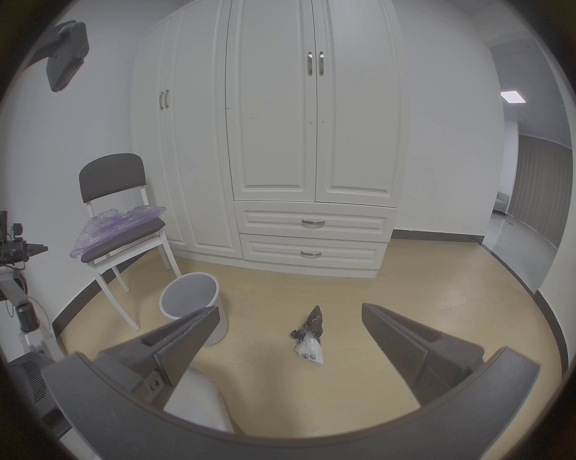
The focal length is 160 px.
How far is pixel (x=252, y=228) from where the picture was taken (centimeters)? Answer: 80.8 centimeters
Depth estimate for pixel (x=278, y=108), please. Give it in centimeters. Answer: 53.3 centimeters
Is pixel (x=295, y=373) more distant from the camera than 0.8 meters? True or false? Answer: False
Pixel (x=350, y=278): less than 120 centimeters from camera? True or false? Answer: True
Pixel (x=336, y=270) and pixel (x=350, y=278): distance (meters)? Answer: 0.108 meters
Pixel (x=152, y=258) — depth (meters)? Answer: 1.029 meters
